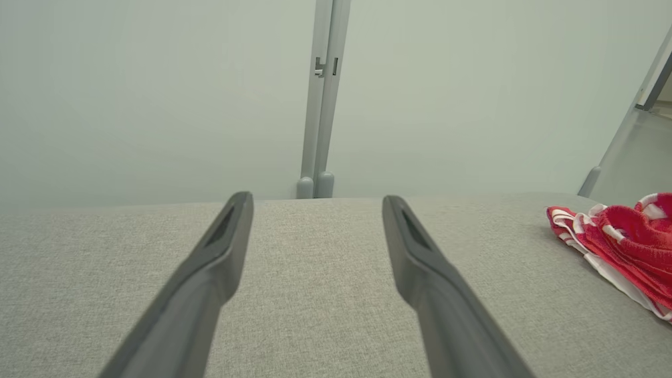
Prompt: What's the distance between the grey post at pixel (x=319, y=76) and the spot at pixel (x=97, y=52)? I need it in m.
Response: The direct distance between the grey post at pixel (x=319, y=76) and the spot at pixel (x=97, y=52) works out to 0.382 m.

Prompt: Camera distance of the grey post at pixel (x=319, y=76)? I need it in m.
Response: From the look of it, the grey post at pixel (x=319, y=76) is 0.637 m from the camera.

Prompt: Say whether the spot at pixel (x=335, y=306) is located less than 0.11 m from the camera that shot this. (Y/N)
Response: N

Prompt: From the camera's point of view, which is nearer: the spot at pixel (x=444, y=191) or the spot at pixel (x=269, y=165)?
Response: Of the spot at pixel (x=444, y=191) and the spot at pixel (x=269, y=165), the camera is closer to the spot at pixel (x=269, y=165).

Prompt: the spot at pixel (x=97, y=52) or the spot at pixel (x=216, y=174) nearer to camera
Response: Of the spot at pixel (x=216, y=174) and the spot at pixel (x=97, y=52), the one nearer the lens is the spot at pixel (x=97, y=52).

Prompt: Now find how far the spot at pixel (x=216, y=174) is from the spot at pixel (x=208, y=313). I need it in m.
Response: The direct distance between the spot at pixel (x=208, y=313) and the spot at pixel (x=216, y=174) works out to 0.634 m.

